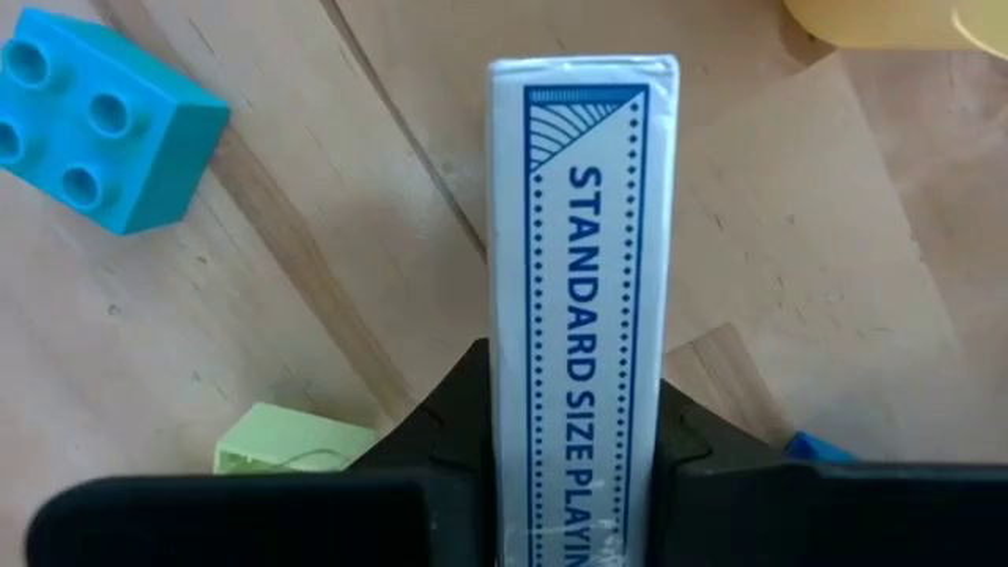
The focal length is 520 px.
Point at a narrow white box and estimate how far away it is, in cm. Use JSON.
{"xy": [583, 109], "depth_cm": 5.2}
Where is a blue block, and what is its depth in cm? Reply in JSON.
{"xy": [114, 125], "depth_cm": 9.8}
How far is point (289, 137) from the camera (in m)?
0.118
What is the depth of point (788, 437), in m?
0.131
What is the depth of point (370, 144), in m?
0.117
